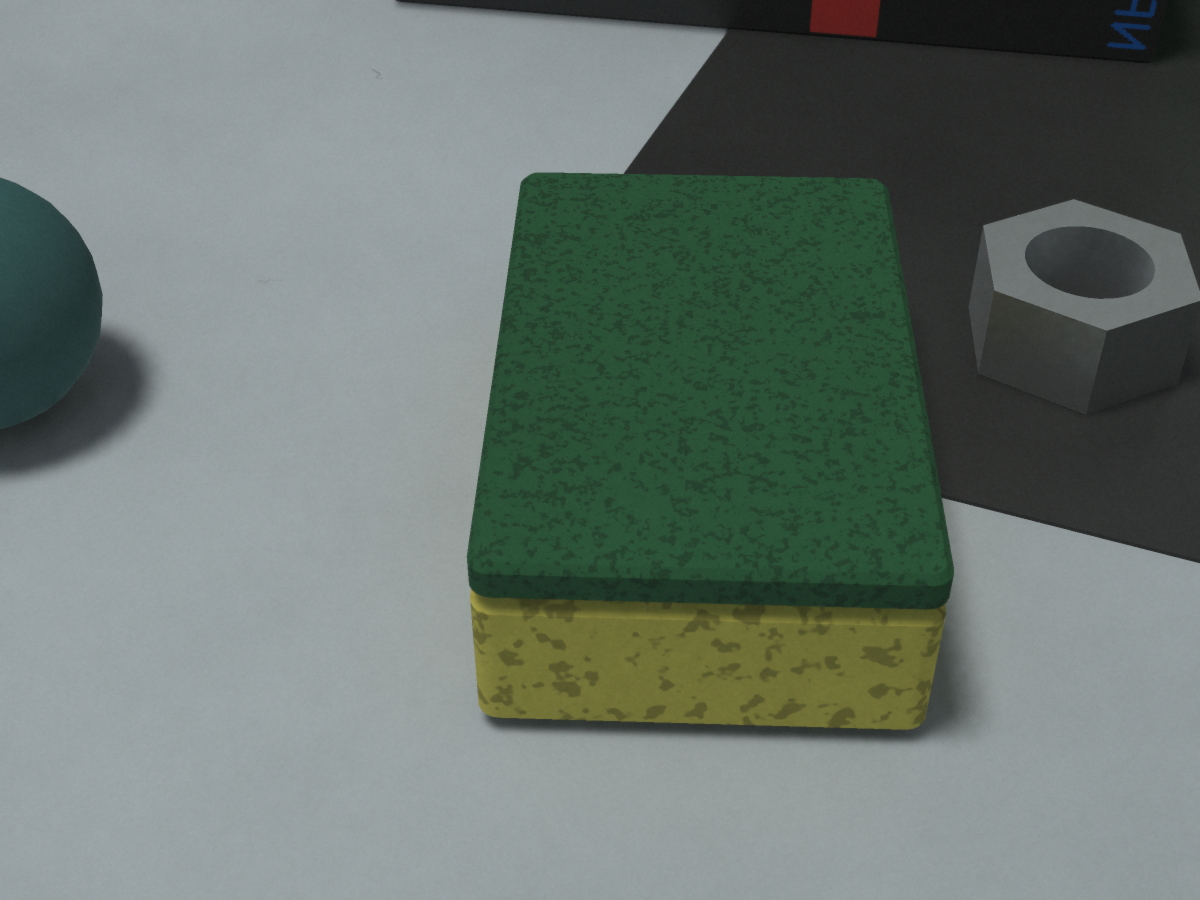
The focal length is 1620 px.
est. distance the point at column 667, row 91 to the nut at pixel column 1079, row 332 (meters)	0.121
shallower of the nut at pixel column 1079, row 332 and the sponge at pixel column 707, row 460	sponge
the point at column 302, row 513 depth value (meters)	0.243
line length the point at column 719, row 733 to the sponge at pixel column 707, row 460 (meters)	0.036
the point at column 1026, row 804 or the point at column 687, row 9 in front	point at column 1026, row 804
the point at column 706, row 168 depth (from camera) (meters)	0.315
